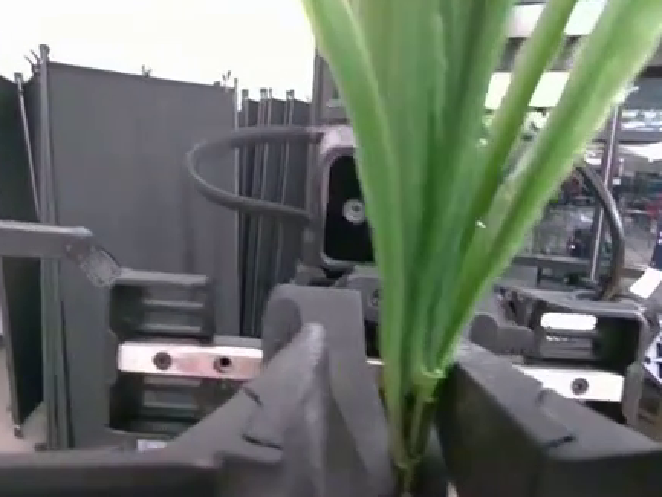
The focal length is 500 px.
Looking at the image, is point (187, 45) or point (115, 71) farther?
point (187, 45)

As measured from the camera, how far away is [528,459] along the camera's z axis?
0.060 m

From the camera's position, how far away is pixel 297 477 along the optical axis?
0.065m

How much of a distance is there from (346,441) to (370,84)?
72 mm

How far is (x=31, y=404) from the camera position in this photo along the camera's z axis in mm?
2546

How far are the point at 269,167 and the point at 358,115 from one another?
8.665 feet

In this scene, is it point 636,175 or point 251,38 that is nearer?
point 251,38

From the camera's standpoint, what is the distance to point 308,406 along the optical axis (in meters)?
0.072

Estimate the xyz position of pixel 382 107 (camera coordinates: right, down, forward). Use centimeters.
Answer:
(0.8, -2.1, 7.6)

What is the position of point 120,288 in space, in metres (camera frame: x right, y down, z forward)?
(-0.072, 0.014, 0.170)

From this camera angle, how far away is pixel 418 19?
7.0 centimetres

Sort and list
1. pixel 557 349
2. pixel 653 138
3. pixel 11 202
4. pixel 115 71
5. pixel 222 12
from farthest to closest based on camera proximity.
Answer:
1. pixel 653 138
2. pixel 222 12
3. pixel 11 202
4. pixel 115 71
5. pixel 557 349

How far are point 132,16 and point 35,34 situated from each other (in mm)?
615

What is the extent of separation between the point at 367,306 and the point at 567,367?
0.073m

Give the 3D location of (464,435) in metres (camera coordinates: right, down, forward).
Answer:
(0.022, 0.031, 0.081)

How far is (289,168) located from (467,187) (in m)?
2.662

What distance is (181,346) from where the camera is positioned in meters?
0.166

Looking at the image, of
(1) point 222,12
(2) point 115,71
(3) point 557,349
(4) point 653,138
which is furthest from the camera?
(4) point 653,138

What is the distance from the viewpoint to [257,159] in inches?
104.03

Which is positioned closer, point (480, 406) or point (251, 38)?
point (480, 406)

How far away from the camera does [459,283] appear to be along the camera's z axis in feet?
0.274

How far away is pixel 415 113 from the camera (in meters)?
0.075

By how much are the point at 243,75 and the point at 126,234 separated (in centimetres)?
108.3
